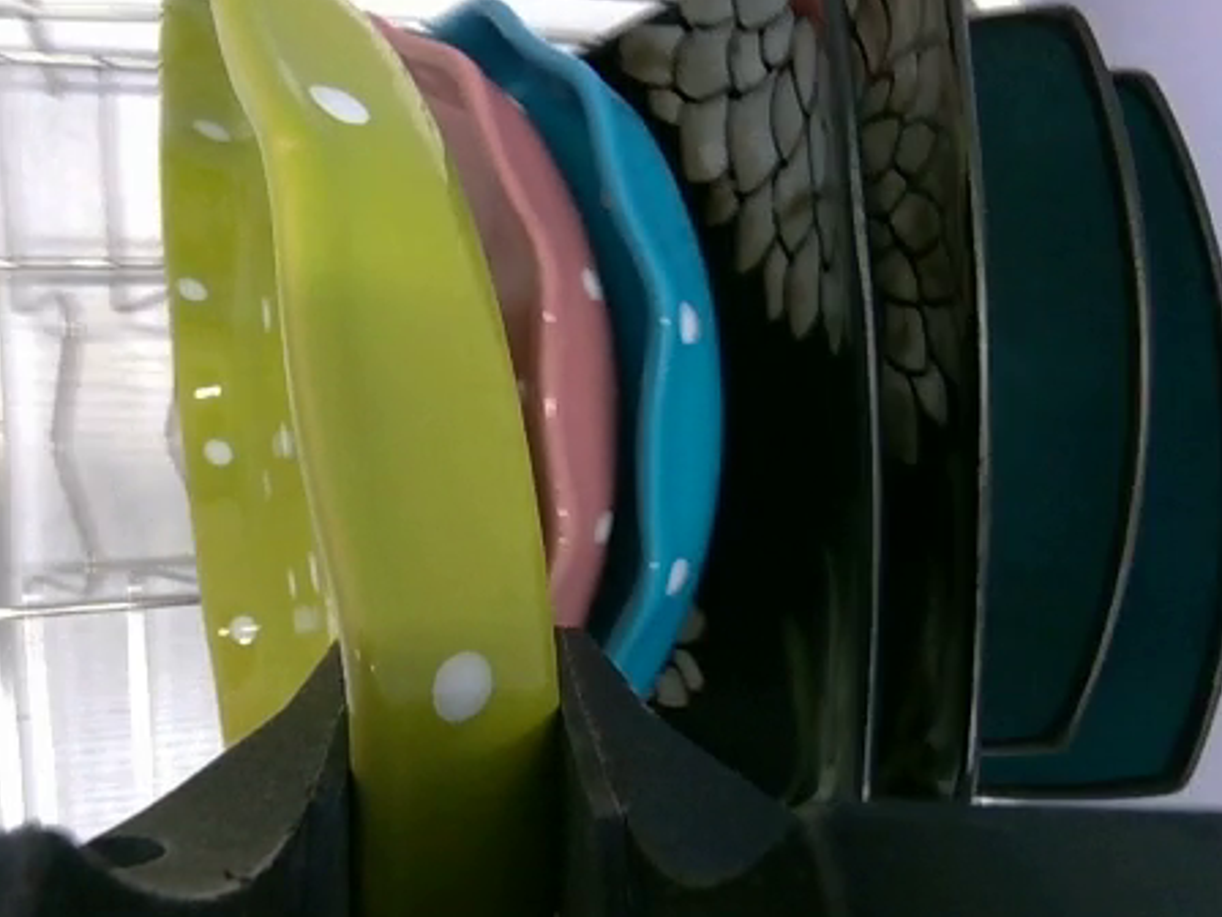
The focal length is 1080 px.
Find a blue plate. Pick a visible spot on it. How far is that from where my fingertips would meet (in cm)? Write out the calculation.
Where the fingertips would meet: at (457, 651), depth ≈ 14.9 cm
Blue plate: at (636, 364), depth ≈ 19.9 cm
Ahead = object depth - fingertip depth = 19.9 - 14.9 = 5.0 cm
Right of the fingertips ≈ 3.2 cm
Down from the fingertips ≈ -4.5 cm
Straight-line distance = √(ahead² + right² + down²) = √(5.0² + 3.2² + (-4.5)²) = 7.4 cm
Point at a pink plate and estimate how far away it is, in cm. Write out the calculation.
Pixel: (527, 287)
Opposite edges: (459, 52), (605, 541)
Size in the image = √((605 - 459)² + (541 - 52)²) = 510 px
True size ≈ 10.0 cm
Distance from the camera = focal length · true size / size in the image = 1080 · 10.0 / 510 = 21.2 cm
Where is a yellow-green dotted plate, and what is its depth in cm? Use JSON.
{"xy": [350, 446], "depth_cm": 10.5}
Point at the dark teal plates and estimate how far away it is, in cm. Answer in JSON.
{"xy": [1073, 364], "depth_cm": 21.9}
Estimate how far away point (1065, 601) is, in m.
0.22
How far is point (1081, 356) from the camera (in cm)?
22.0
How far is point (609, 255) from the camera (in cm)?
20.3
